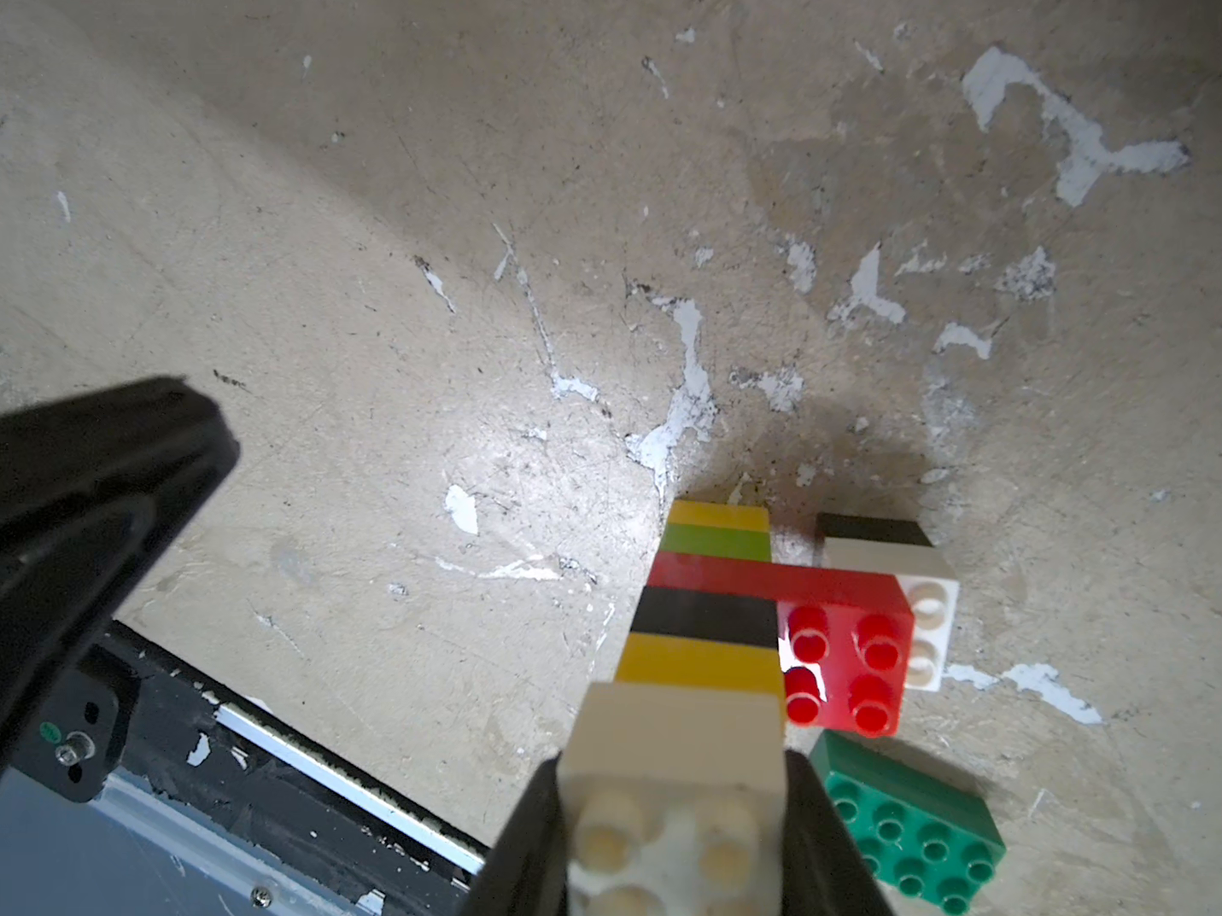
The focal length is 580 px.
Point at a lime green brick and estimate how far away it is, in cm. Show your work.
Position in the image: (687, 539)
Edge pixels: (663, 536), (769, 547)
Size in the image = √((769 - 663)² + (547 - 536)²) = 107 px
Real size ≈ 3.0 cm
Depth = focal length × real size / size in the image = 580 × 3.0 / 107 = 16.3 cm
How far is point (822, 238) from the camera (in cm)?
16.7
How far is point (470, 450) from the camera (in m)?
0.199
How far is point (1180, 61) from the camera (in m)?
0.146
